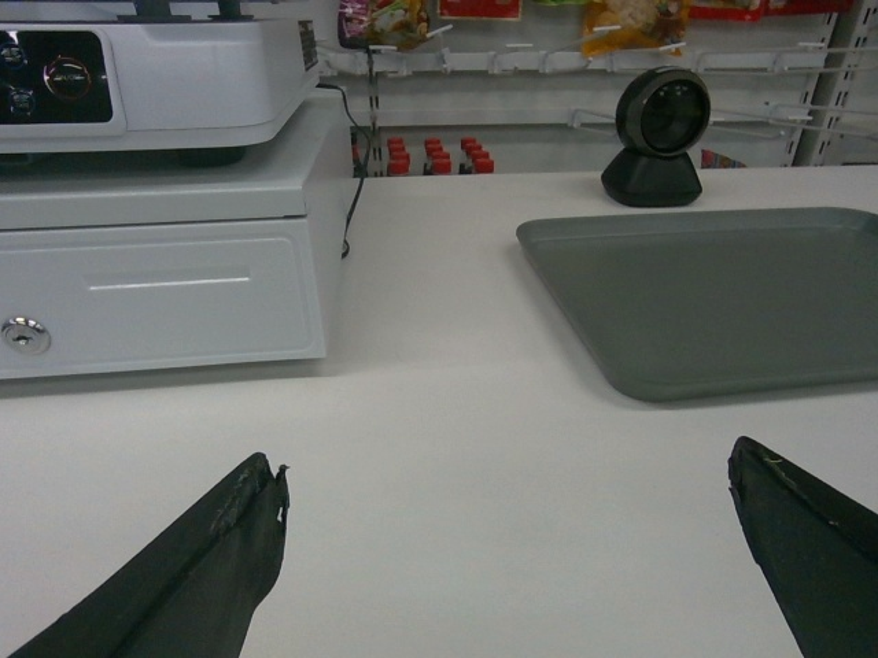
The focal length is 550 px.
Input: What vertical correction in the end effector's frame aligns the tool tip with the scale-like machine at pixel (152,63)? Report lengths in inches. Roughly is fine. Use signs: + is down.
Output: -2
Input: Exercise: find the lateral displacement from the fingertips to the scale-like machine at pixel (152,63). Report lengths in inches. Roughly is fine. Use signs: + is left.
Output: 5
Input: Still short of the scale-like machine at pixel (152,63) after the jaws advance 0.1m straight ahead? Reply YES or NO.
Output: YES
